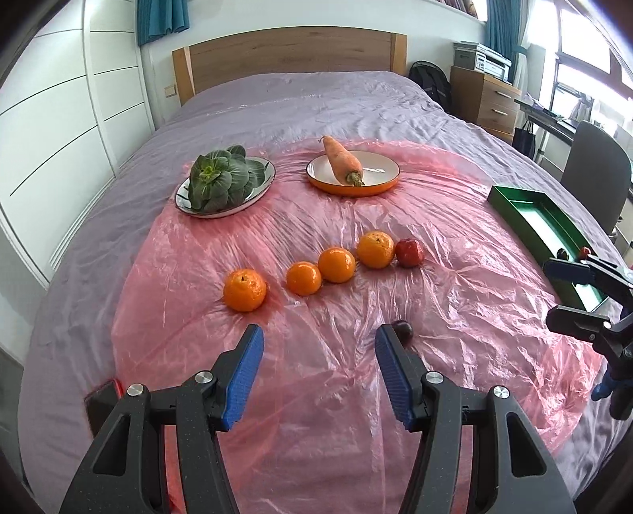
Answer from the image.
Quick one: depth of the surface at <442, 277>? Answer: Maybe 10 inches.
Which one's further back, the surface at <321, 151> or the surface at <242, 167>? Answer: The surface at <321, 151> is the more distant one.
Of the surface at <361, 185> and the surface at <458, 242>, which one is farther from the camera? Answer: The surface at <361, 185>, I'd say.
Which of these is closer to the viewer: the surface at <468, 241> or the surface at <454, 158>? Answer: The surface at <468, 241>, I think.
